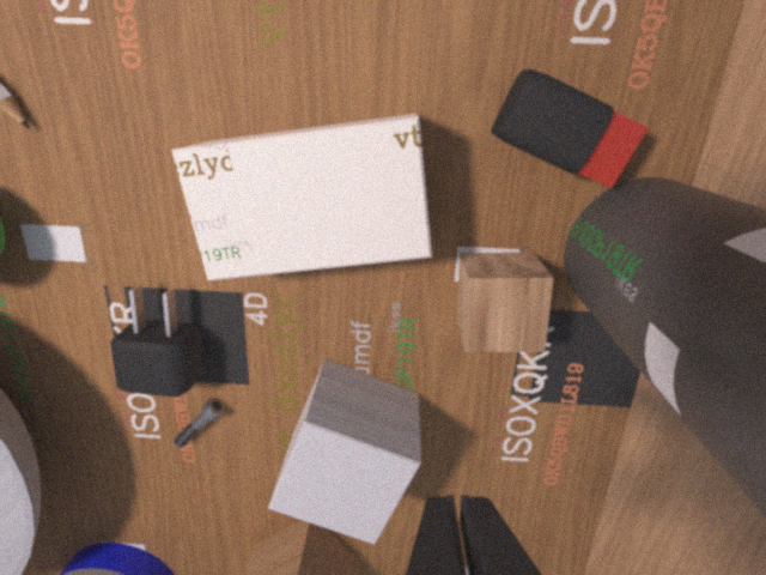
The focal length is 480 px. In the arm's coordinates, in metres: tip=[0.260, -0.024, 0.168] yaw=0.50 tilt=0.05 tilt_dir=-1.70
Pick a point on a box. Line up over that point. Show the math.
Box: pixel (308, 198)
Spot straight below the gripper: (427, 268)
Error right in the picture: about -0.038 m
Error up in the picture: about 0.035 m
Picture right, in the arm's axes = (cos(yaw), sin(yaw)) = (cos(0.50), sin(0.50)) = (0.878, 0.479)
Picture up, in the arm's axes = (-sin(yaw), cos(yaw)) = (-0.479, 0.878)
Move = error right * picture right + error up * picture up = -0.038 * (0.878, 0.479) + 0.035 * (-0.479, 0.878) = (-0.050, 0.013) m
Target = tip + move = (0.260, -0.024) + (-0.050, 0.013) = (0.210, -0.011) m
Length of the move = sqrt((-0.050)^2 + 0.013^2) = 0.052 m
Already lined up (within 0.02 m)? 0.052 >= 0.02, so no
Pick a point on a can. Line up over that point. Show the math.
Can: pixel (685, 307)
Spot straight below the gripper: (427, 268)
Error right in the picture: about 0.052 m
Error up in the picture: about 0.020 m (measured parallel to the ground, though from here the point appears below the landing spot)
Picture right, in the arm's axes = (cos(yaw), sin(yaw)) = (cos(0.50), sin(0.50)) = (0.878, 0.479)
Picture up, in the arm's axes = (-sin(yaw), cos(yaw)) = (-0.479, 0.878)
Move = error right * picture right + error up * picture up = 0.052 * (0.878, 0.479) + 0.020 * (-0.479, 0.878) = (0.036, 0.042) m
Target = tip + move = (0.260, -0.024) + (0.036, 0.042) = (0.296, 0.018) m
Length of the move = sqrt(0.036^2 + 0.042^2) = 0.055 m
Already lined up (within 0.02 m)? 0.055 >= 0.02, so no
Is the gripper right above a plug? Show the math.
Plug: pixel (566, 127)
Spot straight below the gripper: (427, 268)
Error right in the picture: about 0.040 m
Error up in the picture: about 0.053 m
Picture right, in the arm's axes = (cos(yaw), sin(yaw)) = (cos(0.50), sin(0.50)) = (0.878, 0.479)
Picture up, in the arm's axes = (-sin(yaw), cos(yaw)) = (-0.479, 0.878)
Move = error right * picture right + error up * picture up = 0.040 * (0.878, 0.479) + 0.053 * (-0.479, 0.878) = (0.010, 0.066) m
Target = tip + move = (0.260, -0.024) + (0.010, 0.066) = (0.270, 0.042) m
Length of the move = sqrt(0.010^2 + 0.066^2) = 0.067 m
Lined up (within 0.02 m)? 0.067 >= 0.02, so no
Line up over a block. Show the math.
Block: pixel (503, 302)
Spot straight below the gripper: (427, 268)
Error right in the picture: about 0.024 m
Error up in the picture: about -0.002 m
Picture right, in the arm's axes = (cos(yaw), sin(yaw)) = (cos(0.50), sin(0.50)) = (0.878, 0.479)
Picture up, in the arm's axes = (-sin(yaw), cos(yaw)) = (-0.479, 0.878)
Move = error right * picture right + error up * picture up = 0.024 * (0.878, 0.479) + (-0.002) * (-0.479, 0.878) = (0.022, 0.010) m
Target = tip + move = (0.260, -0.024) + (0.022, 0.010) = (0.282, -0.014) m
Length of the move = sqrt(0.022^2 + 0.010^2) = 0.024 m
Already lined up (within 0.02 m)? 0.024 >= 0.02, so no
